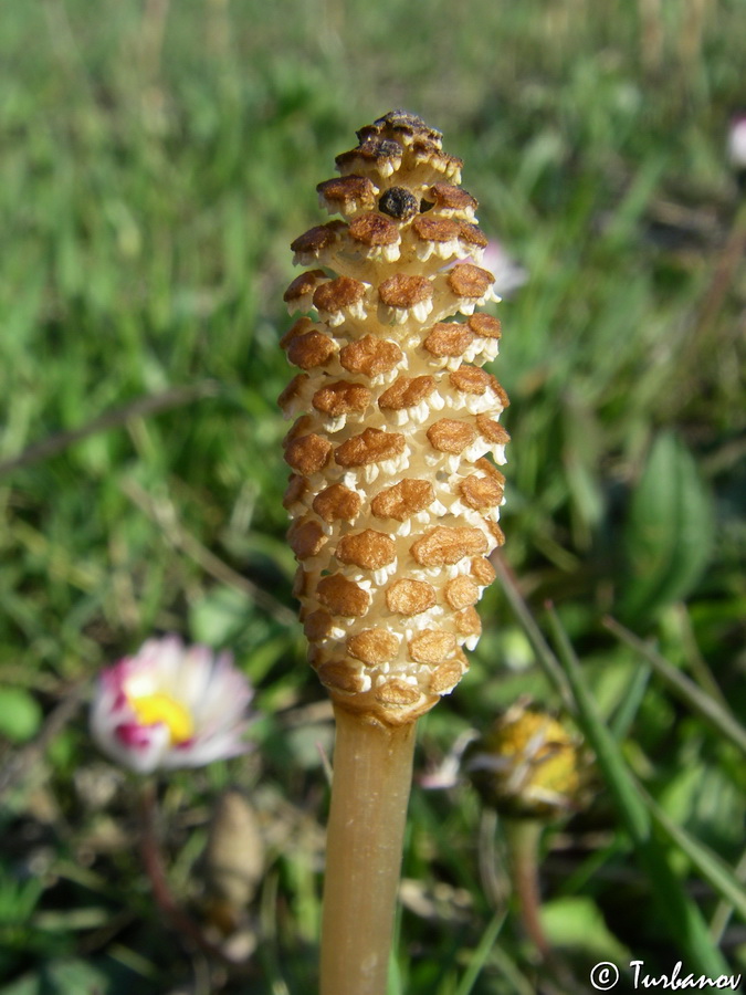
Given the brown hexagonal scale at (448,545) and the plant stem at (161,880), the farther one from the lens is the plant stem.
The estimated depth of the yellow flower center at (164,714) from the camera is 127 mm.
